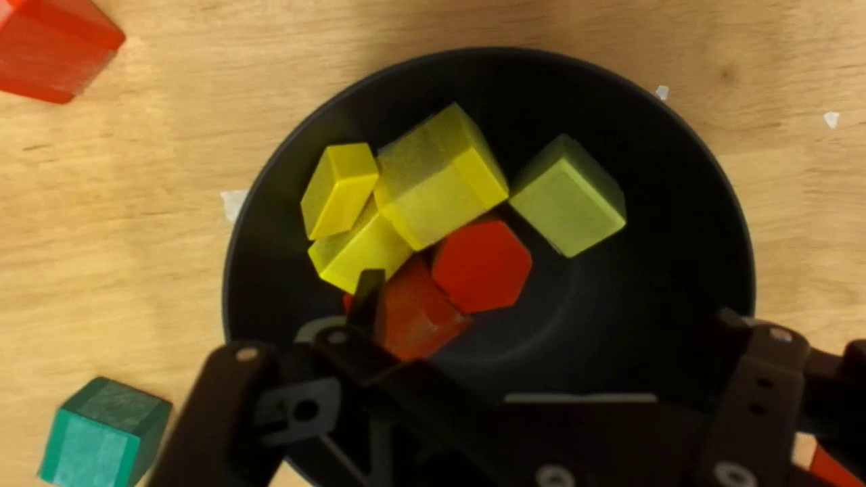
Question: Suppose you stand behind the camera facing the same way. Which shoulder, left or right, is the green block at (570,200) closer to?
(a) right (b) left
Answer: (a)

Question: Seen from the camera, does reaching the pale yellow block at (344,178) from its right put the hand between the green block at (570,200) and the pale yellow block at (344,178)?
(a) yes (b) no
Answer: (a)

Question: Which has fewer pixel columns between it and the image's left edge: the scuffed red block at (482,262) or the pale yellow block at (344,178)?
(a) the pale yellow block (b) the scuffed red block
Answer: (a)

